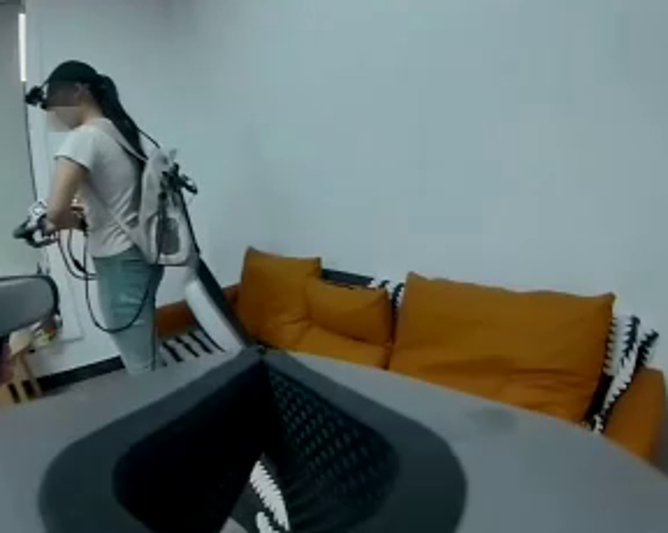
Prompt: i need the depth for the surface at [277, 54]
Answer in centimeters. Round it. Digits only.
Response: 133

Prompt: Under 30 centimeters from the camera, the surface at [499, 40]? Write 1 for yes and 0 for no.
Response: 0

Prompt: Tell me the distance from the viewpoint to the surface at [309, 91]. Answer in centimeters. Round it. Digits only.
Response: 126

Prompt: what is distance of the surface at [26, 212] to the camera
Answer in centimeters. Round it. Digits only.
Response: 171

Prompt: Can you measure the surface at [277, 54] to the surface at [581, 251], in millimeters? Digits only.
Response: 1335

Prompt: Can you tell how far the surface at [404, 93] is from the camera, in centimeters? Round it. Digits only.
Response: 99

